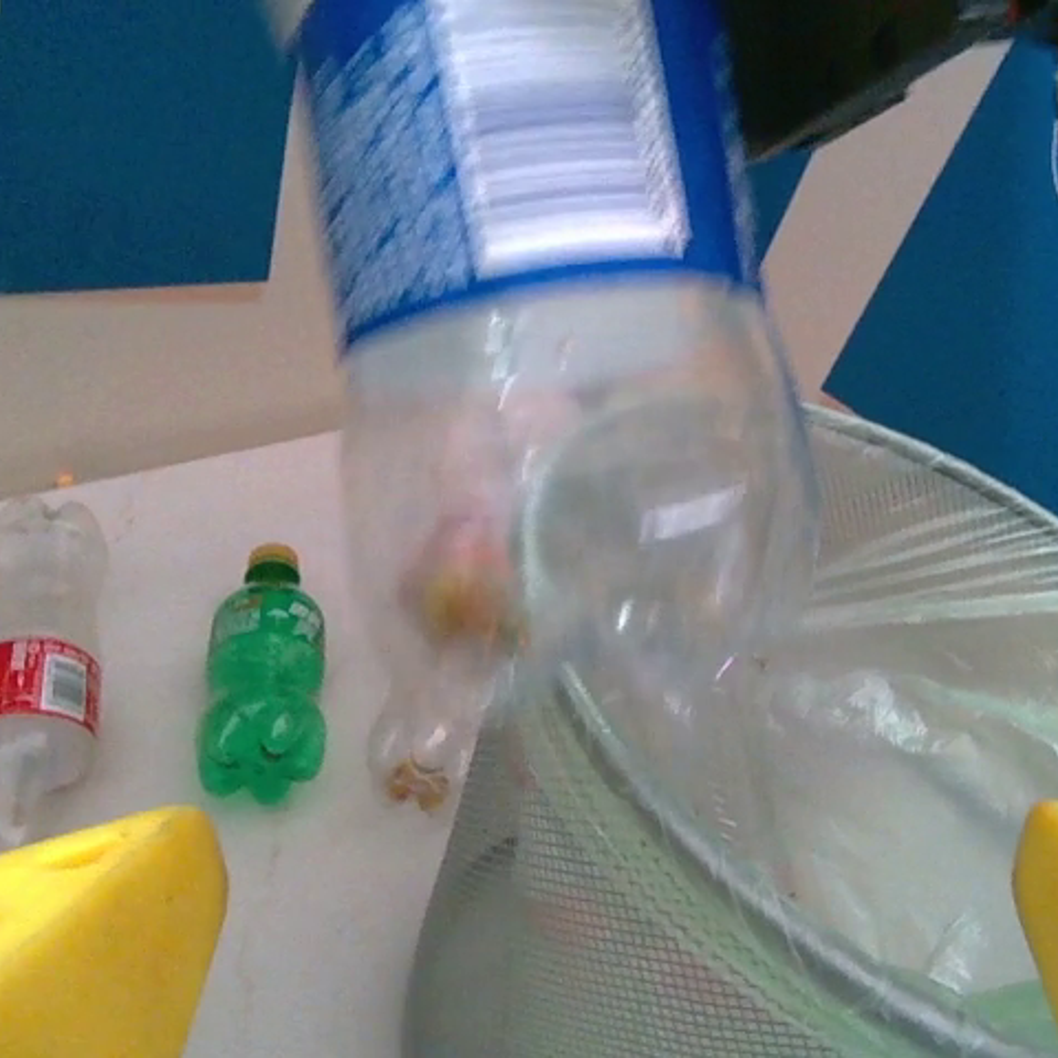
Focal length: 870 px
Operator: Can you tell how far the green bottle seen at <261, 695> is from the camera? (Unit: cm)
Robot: Somewhere near 42.6 cm.
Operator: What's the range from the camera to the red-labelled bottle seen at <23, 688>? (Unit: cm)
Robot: Somewhere near 38.1 cm.
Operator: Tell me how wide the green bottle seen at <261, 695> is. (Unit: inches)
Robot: Somewhere near 2.3 in.
